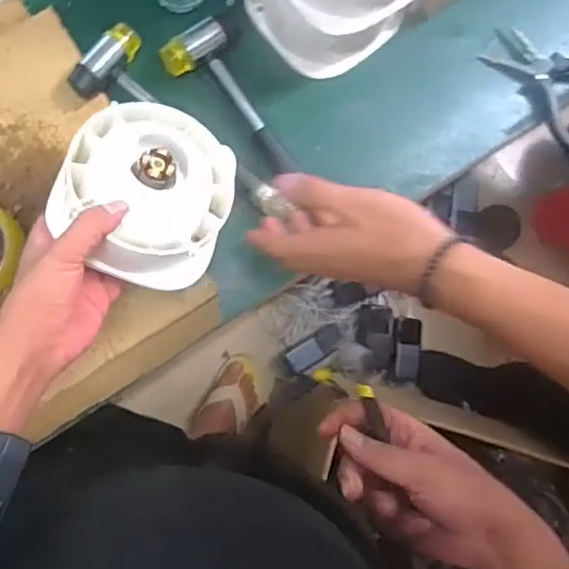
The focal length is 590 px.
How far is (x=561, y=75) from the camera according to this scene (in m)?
0.613

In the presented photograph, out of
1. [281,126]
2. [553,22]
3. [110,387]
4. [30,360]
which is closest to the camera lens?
[30,360]

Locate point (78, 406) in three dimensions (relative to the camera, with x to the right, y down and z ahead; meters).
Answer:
(-0.192, 0.113, 0.531)

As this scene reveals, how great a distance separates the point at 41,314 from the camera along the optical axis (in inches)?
14.39

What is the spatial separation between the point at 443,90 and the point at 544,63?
0.092 metres

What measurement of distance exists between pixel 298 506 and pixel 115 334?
221mm

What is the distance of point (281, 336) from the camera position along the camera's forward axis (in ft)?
4.337

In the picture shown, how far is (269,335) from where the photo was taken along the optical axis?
1.320 meters

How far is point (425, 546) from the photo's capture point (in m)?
0.448

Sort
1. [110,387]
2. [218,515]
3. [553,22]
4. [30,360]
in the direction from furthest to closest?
[553,22] > [110,387] > [218,515] > [30,360]

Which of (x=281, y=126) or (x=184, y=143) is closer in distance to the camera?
(x=184, y=143)

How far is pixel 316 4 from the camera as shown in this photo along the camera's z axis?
0.504m

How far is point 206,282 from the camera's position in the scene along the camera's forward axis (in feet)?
1.771

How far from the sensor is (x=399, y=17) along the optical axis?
0.601 m

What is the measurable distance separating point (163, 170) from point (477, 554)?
335 millimetres

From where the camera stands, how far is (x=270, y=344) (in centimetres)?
132.3

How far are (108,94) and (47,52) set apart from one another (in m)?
0.077

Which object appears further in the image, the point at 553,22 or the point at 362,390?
the point at 553,22

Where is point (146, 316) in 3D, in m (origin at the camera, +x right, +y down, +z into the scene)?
(-0.127, 0.028, 0.528)

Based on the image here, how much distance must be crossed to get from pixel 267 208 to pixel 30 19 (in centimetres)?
30.5

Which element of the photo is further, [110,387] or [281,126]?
[281,126]

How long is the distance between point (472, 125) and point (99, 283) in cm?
40.3

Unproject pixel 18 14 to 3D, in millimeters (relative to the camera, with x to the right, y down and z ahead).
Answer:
(-268, -273, 538)
